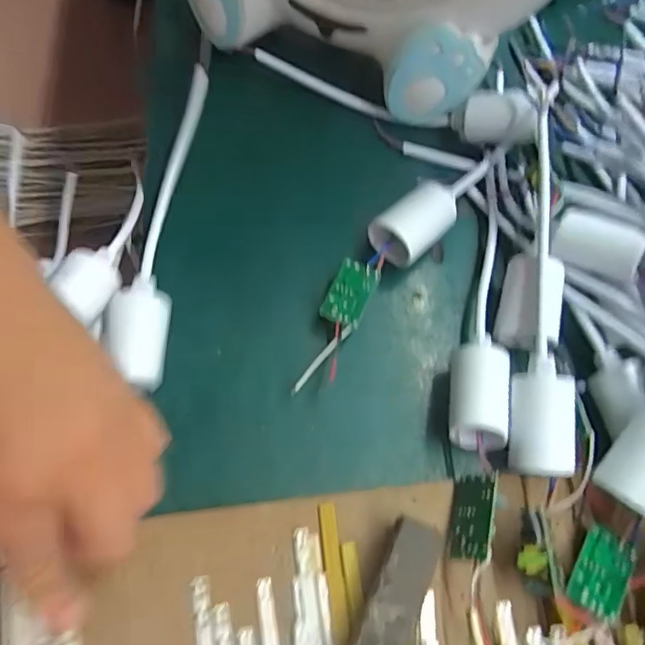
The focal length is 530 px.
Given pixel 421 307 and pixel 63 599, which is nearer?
pixel 63 599

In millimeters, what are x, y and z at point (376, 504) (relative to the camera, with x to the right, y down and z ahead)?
(25, 84, 240)

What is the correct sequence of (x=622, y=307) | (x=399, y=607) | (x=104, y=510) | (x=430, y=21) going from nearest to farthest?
(x=104, y=510) → (x=399, y=607) → (x=622, y=307) → (x=430, y=21)

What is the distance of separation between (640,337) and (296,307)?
0.169 m

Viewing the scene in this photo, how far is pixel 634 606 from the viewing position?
0.732ft

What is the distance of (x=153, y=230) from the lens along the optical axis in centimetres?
26.9

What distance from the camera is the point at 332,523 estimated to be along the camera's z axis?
0.234 m

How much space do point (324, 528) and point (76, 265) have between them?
16.3cm

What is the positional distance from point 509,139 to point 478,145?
0.063 feet

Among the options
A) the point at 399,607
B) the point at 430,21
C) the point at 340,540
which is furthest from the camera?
the point at 430,21

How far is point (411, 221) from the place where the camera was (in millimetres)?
283

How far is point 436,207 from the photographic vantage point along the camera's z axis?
0.288 meters

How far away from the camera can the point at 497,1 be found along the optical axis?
0.282 m

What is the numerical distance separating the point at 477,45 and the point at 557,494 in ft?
0.803

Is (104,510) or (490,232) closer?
(104,510)

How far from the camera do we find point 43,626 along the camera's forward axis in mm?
198

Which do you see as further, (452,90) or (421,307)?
(452,90)

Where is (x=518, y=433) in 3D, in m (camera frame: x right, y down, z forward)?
(0.090, 0.051, 0.242)

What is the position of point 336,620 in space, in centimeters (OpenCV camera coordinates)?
(0.6, 12.5, 21.7)

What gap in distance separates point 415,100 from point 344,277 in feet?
0.415

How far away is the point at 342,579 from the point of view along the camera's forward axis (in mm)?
224

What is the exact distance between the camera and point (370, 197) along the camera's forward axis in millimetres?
327

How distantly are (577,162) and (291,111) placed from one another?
180 millimetres
